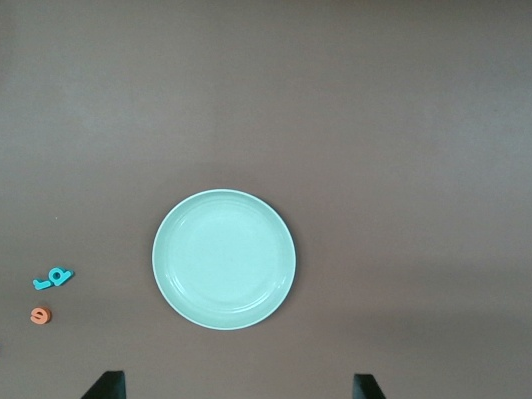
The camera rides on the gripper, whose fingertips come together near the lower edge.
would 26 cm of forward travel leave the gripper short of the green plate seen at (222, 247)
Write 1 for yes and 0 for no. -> 1
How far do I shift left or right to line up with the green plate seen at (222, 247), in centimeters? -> 5.1 cm to the left
